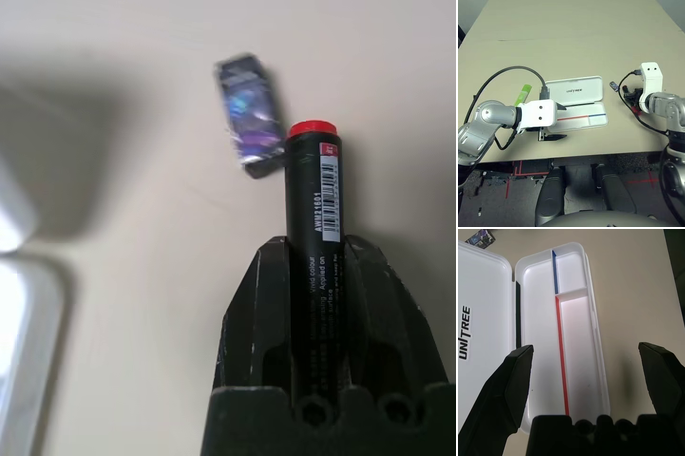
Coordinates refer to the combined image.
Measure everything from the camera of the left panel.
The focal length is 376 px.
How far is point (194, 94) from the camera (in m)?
0.149
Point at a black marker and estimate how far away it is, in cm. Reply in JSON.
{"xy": [315, 219], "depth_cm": 11.5}
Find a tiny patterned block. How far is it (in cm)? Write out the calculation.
Location: (248, 120)
Endpoints: (238, 56), (270, 173)
Size in pixels = √((270 - 238)² + (173 - 56)²) = 121 px
Actual size ≈ 4.6 cm
Distance from the camera = focal length × actual size / size in pixels = 376 × 4.6 / 121 = 14.3 cm
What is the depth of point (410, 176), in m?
0.135
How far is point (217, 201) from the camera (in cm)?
14.1
